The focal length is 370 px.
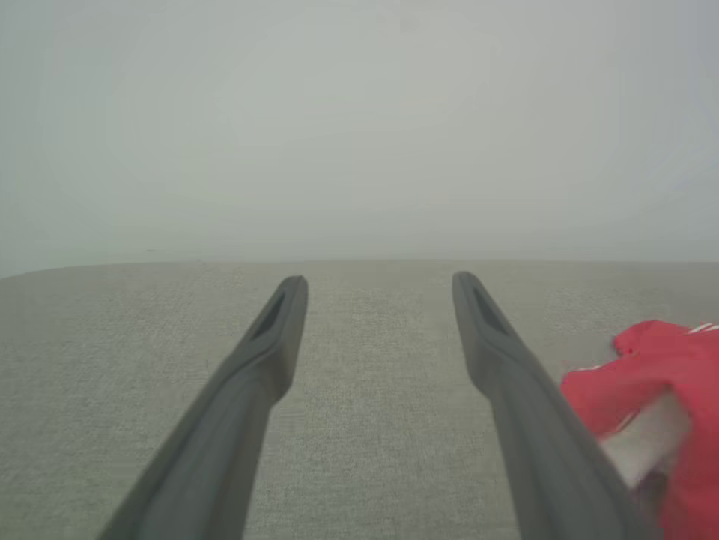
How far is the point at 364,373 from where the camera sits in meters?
0.268

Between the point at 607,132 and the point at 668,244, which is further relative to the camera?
the point at 668,244

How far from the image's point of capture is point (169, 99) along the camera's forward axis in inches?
19.19

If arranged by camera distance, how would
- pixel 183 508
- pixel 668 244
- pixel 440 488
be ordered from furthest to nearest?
pixel 668 244 > pixel 440 488 > pixel 183 508

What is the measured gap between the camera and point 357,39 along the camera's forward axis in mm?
453

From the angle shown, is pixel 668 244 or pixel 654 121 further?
pixel 668 244

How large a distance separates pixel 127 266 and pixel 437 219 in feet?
1.356

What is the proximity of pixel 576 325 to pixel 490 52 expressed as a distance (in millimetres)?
368

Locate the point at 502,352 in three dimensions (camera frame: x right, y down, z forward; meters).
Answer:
(0.030, 0.017, 0.074)

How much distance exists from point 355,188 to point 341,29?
204 millimetres

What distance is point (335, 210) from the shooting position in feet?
1.854

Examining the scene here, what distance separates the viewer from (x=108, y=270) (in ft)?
1.392

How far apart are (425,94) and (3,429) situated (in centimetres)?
51.7

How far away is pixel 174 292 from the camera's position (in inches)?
14.67

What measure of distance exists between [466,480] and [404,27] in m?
0.488

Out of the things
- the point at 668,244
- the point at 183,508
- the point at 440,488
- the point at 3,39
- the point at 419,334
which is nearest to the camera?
the point at 183,508

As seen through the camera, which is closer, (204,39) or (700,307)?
(700,307)

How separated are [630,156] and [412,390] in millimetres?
545

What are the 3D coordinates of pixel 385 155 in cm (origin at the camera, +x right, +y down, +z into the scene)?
(3.7, -16.4, 52.4)

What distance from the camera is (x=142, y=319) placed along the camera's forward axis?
331mm

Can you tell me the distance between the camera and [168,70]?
0.471 meters

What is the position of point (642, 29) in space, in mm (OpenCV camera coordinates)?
(386, -330, 442)

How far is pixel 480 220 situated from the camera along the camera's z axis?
22.65 inches
